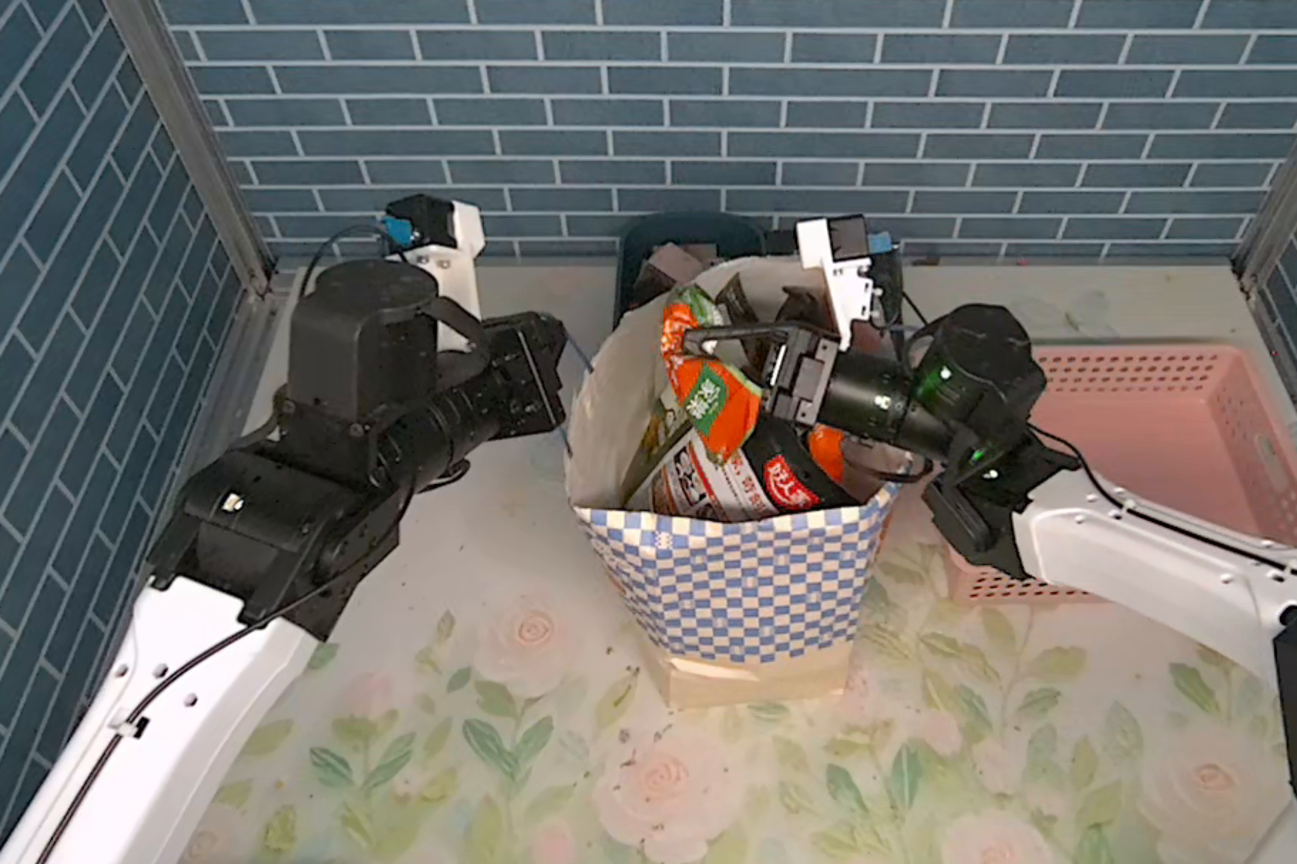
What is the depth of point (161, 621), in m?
0.438
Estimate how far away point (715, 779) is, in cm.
86.4
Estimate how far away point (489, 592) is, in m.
0.967
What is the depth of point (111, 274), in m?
0.990
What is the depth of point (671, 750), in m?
0.879
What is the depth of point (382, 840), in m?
0.828
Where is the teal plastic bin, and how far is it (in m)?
(685, 227), 1.209 m
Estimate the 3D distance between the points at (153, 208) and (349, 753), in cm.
58.1
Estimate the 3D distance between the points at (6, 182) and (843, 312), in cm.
67.2
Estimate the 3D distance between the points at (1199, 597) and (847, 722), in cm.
42.4
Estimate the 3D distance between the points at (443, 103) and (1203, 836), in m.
0.979
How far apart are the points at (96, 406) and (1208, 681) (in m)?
1.023
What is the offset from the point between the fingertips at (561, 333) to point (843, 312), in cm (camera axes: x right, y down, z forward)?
18.7, -1.4, 0.8
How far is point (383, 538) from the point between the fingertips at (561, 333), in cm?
22.9
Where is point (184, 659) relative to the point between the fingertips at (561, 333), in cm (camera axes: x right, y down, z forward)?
-11.4, 13.8, -26.7
